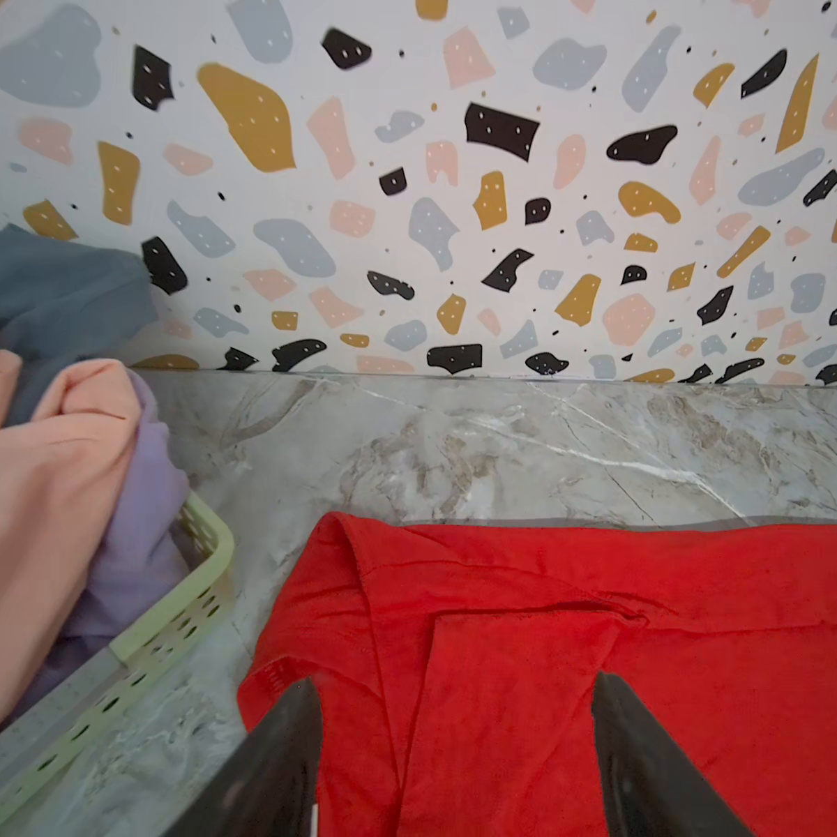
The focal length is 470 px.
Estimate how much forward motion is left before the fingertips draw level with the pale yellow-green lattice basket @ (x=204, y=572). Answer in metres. The pale yellow-green lattice basket @ (x=204, y=572) is 0.112 m ahead.
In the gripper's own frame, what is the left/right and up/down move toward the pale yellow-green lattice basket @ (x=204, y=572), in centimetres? In the gripper's own frame, pointing the fingers straight at the pale yellow-green lattice basket @ (x=204, y=572) calls for a shift of 12.0 cm to the left and 6.7 cm down.
